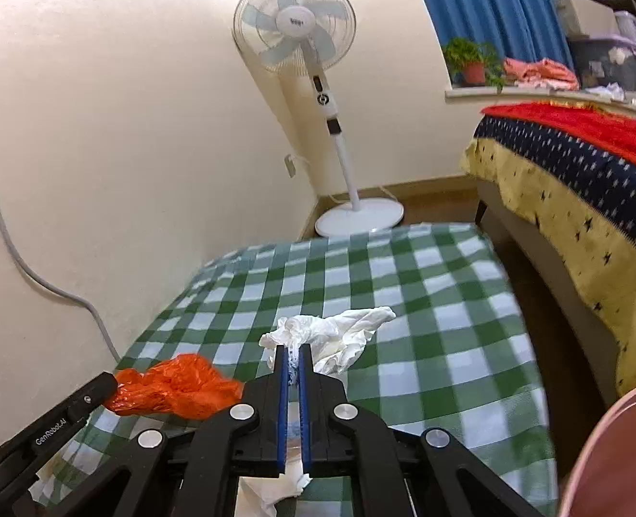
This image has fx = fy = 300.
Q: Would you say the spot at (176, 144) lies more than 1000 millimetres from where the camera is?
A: No
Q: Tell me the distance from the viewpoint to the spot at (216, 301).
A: 40.0 centimetres
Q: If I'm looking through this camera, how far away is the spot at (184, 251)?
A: 51.0 centimetres
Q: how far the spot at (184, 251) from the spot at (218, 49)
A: 67.5 centimetres
